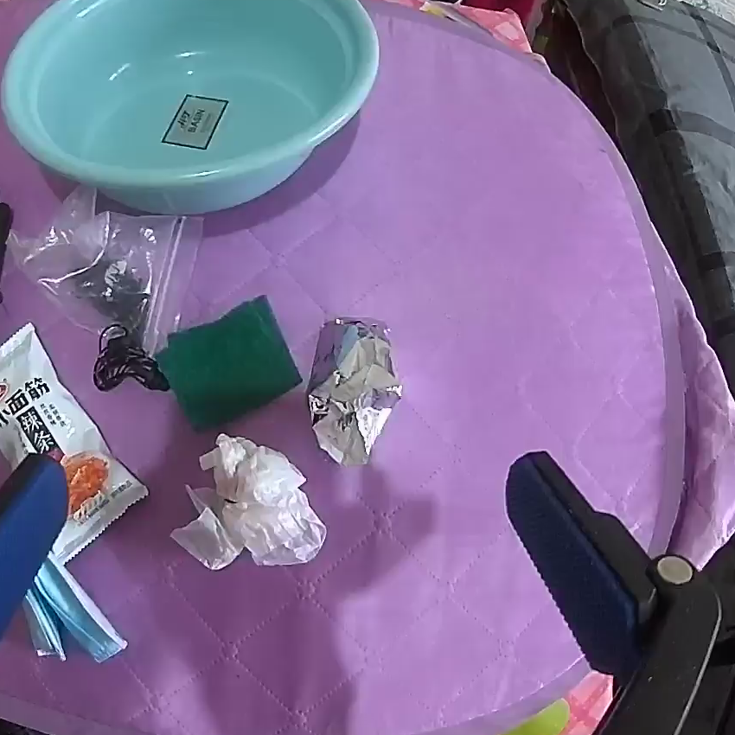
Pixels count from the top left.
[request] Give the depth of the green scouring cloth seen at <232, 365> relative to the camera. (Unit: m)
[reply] 0.323 metres
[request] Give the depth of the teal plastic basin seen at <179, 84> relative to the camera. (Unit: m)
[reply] 0.439 metres
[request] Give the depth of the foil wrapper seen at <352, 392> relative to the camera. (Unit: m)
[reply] 0.276 metres
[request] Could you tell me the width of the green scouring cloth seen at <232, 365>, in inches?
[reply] 3.0 inches
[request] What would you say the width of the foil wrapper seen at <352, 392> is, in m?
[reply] 0.051 metres
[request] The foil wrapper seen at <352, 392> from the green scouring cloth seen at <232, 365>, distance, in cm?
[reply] 8.3 centimetres
